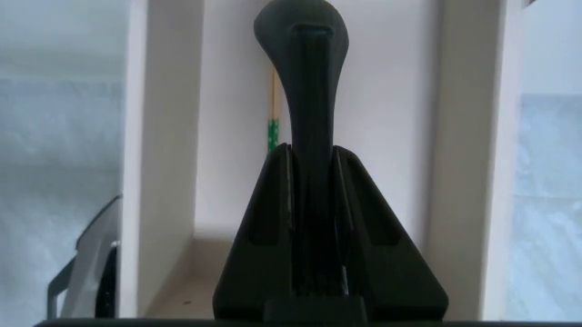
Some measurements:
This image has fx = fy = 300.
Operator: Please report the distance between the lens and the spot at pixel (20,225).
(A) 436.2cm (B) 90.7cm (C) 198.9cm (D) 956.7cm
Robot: (B)
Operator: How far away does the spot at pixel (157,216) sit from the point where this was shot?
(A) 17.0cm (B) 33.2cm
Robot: (B)
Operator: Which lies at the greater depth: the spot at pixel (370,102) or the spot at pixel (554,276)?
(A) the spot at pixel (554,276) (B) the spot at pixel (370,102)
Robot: (A)
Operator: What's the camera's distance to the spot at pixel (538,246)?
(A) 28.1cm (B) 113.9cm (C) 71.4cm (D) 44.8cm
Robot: (C)
